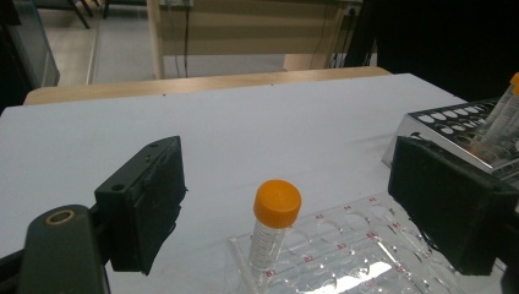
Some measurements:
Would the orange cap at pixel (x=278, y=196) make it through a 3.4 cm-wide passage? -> Yes
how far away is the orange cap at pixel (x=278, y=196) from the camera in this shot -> 11.9 cm
